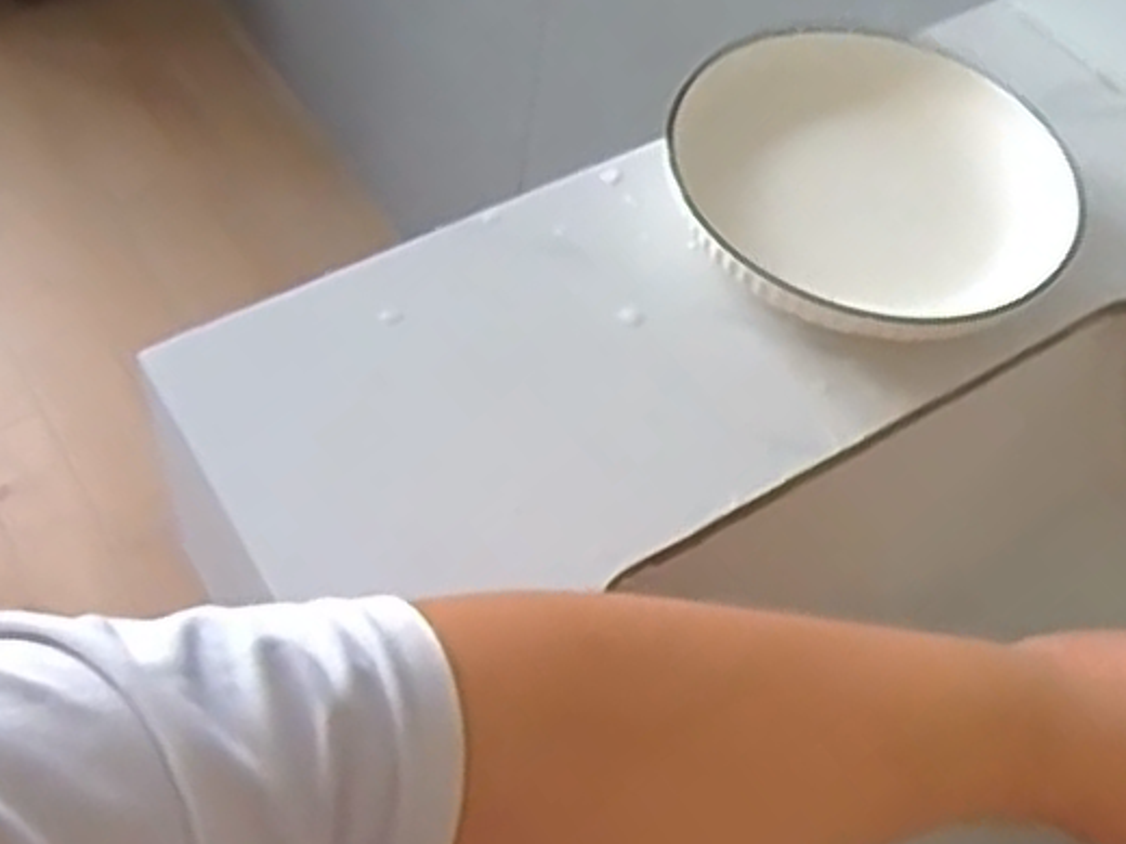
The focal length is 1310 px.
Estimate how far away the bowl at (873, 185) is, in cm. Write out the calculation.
Opposite edges: (671, 182), (1081, 182)
Actual span ≈ 18.2 cm
Span in pixels = 1081 - 671 = 410 px
Depth = focal length * actual span / span in pixels = 1310 * 18.2 / 410 = 58.2 cm
